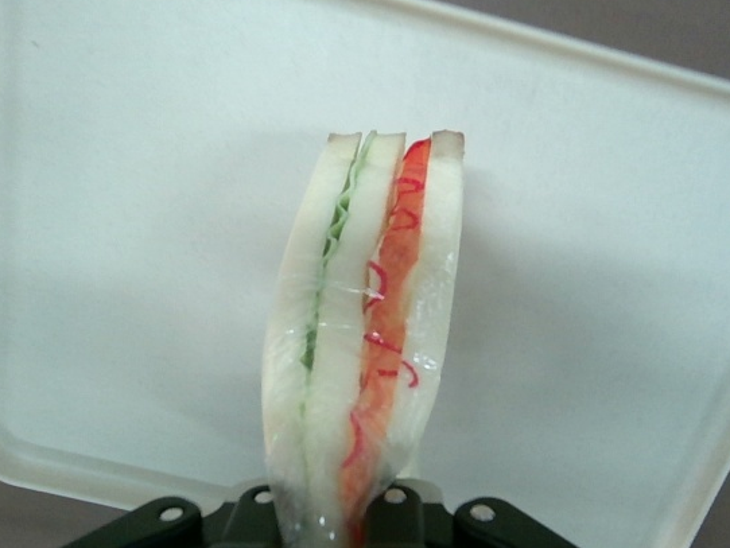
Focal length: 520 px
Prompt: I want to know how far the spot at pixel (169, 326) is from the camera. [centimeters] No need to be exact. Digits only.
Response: 25

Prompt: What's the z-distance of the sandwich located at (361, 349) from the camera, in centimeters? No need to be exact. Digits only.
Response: 13

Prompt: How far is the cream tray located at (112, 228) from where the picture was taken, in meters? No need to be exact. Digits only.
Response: 0.24

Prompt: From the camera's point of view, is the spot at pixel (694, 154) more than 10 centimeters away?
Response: Yes.

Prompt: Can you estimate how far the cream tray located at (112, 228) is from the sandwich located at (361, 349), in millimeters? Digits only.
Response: 168

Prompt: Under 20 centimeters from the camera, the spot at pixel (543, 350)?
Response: No.

